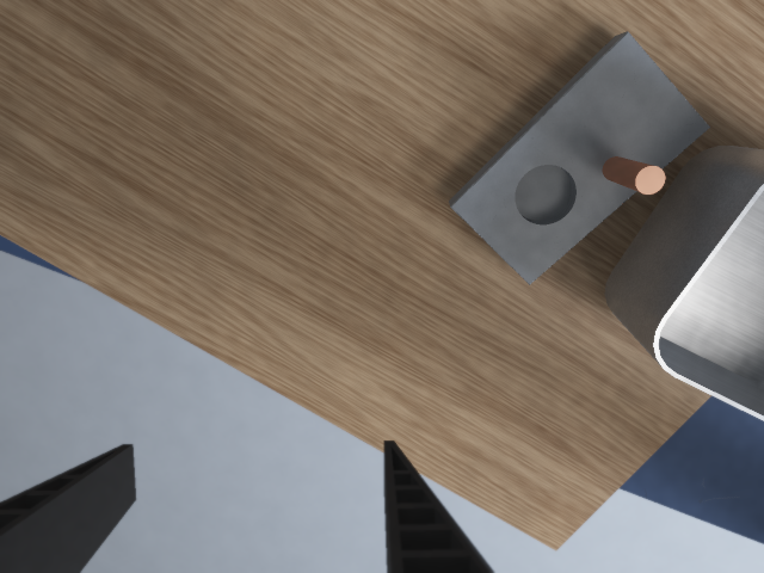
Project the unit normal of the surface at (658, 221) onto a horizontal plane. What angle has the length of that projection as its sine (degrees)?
90

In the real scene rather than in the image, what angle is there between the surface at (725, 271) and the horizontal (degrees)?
0

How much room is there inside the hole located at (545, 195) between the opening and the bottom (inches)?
0.3

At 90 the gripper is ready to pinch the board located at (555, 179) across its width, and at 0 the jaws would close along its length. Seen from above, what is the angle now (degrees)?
46

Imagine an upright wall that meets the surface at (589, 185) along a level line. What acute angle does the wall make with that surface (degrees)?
90

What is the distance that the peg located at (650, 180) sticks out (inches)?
1.5

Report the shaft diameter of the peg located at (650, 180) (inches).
0.4

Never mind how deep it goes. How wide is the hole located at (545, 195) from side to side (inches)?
1.0

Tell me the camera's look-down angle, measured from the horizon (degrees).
70

